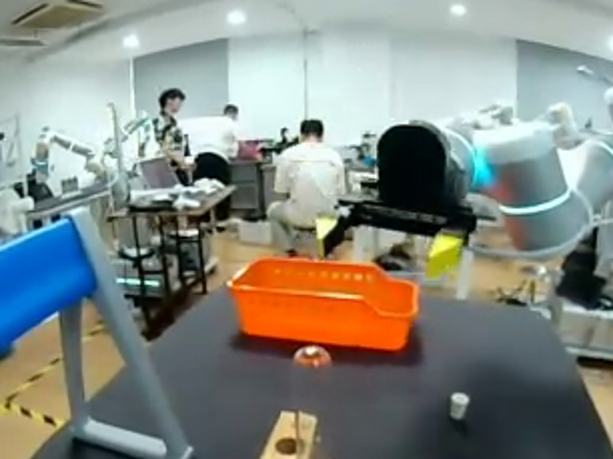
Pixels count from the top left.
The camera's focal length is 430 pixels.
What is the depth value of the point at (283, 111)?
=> 220.3 in.
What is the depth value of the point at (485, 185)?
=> 19.6 in.
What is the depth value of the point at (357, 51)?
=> 197.4 in.
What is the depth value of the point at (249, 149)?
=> 207.4 in.
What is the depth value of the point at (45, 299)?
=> 11.3 in.
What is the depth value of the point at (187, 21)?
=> 172.8 in.
